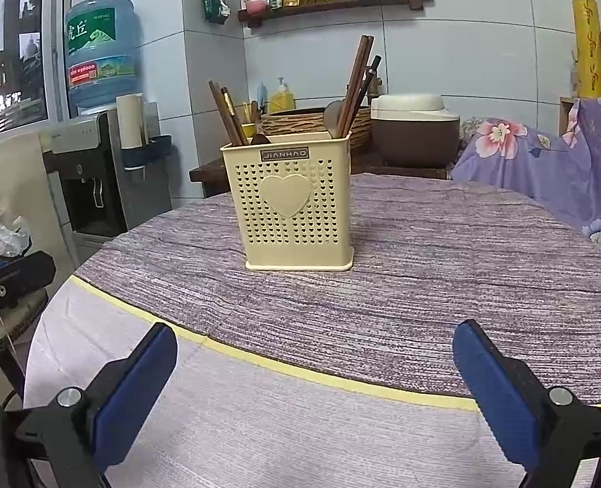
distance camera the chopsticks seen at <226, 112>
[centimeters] Roughly 40.2 cm
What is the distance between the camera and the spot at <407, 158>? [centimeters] Roughly 82.2 cm
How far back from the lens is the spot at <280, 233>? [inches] Roughly 15.8 in
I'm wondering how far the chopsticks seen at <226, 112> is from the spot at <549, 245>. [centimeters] Roughly 46.1 cm
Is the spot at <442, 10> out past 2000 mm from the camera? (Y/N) N
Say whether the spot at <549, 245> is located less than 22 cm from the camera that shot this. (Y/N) N
